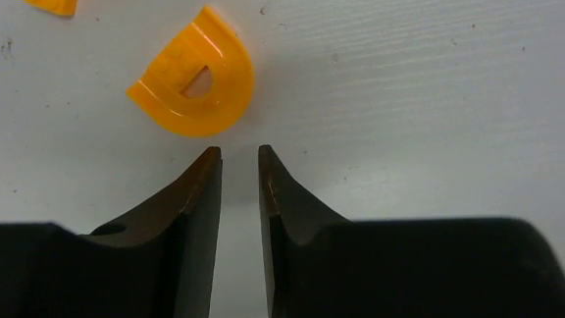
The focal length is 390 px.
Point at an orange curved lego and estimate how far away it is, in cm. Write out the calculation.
Position in the image: (208, 44)
Endpoints: (160, 125), (241, 42)
Apparent size = √((241 - 160)² + (125 - 42)²) = 116 px
Actual size ≈ 4.8 cm
Depth = focal length · actual size / apparent size = 390 · 4.8 / 116 = 16.1 cm
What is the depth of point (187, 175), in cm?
11.1
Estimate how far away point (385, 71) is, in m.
0.151
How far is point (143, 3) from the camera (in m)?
0.153
